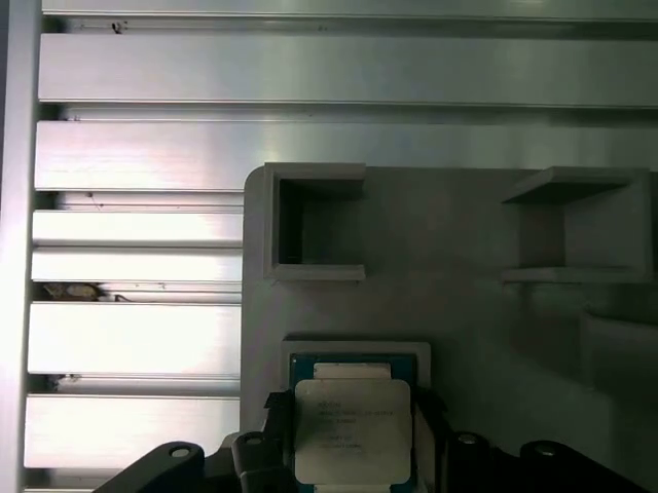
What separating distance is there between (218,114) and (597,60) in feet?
0.561

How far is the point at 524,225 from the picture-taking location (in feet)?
0.556

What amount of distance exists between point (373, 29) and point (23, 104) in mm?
160

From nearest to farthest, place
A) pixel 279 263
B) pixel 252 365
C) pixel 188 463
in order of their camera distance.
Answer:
pixel 188 463, pixel 279 263, pixel 252 365

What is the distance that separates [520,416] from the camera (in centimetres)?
16.7

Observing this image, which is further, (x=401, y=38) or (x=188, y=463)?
(x=401, y=38)

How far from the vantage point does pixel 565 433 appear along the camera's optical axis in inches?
6.56

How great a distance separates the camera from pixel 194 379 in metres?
0.174

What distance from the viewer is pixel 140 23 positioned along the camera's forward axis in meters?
0.182

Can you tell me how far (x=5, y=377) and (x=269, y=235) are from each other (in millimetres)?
141

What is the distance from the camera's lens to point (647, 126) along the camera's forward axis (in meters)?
0.179

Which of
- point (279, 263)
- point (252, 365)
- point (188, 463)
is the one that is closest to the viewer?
point (188, 463)

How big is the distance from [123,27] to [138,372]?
0.508 feet

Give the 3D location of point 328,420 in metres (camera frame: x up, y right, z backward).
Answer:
(-0.060, 0.000, -0.145)

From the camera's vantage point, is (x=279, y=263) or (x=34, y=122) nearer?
(x=279, y=263)

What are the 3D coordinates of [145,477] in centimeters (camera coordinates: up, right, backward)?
(-5.0, -4.1, -8.9)

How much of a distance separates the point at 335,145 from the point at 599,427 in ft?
0.533

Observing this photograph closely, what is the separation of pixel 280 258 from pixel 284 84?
8.8cm

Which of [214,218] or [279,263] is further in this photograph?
[214,218]

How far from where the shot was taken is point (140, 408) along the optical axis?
0.569 feet

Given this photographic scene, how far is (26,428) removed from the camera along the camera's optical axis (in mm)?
173

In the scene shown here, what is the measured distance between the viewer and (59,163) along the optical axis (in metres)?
0.178

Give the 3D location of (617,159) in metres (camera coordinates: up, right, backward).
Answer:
(0.040, 0.127, -0.177)
